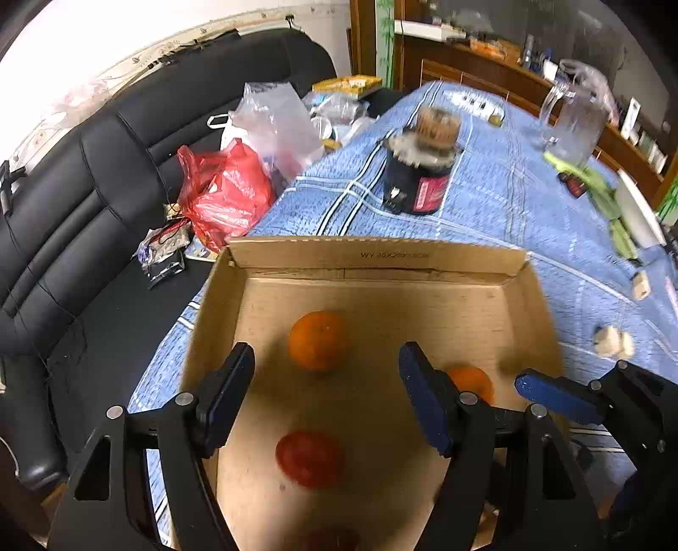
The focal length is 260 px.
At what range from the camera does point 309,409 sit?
13.0cm

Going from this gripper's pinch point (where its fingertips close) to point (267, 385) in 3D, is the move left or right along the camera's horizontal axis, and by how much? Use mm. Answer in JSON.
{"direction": "left", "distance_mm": 33}

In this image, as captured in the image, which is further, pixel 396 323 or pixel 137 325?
pixel 137 325

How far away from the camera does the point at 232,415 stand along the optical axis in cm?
8.0

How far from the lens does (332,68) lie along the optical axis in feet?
3.010

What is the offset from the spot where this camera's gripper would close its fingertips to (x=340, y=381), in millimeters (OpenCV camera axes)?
(8, 23, 8)

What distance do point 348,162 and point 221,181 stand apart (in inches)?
14.77

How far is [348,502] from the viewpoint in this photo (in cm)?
10.0

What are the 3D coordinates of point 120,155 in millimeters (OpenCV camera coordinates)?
(-629, -373, 545)

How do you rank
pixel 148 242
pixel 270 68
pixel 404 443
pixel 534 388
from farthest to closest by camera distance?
pixel 270 68, pixel 148 242, pixel 404 443, pixel 534 388

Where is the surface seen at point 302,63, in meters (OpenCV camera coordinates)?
(-0.099, -0.876, 0.800)

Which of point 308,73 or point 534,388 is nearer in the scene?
point 534,388

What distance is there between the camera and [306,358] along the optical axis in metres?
0.124

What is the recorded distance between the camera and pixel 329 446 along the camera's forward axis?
0.100 metres

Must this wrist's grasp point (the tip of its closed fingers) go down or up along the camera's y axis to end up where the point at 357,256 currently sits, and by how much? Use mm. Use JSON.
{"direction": "up", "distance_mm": 48}

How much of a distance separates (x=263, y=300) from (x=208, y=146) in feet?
2.602

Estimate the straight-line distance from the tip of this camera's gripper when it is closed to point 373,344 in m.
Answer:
0.034

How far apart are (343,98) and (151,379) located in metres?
0.915

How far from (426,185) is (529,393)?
163mm

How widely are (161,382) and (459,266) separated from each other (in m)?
0.212

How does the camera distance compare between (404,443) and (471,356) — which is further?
(471,356)

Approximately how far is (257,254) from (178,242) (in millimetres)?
603

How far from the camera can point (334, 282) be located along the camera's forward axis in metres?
0.172

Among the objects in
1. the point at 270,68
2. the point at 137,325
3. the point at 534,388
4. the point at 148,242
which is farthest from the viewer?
the point at 270,68

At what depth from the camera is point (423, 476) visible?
0.347 ft

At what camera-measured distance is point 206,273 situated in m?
0.603

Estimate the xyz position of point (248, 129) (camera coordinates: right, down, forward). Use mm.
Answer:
(-185, -350, 528)
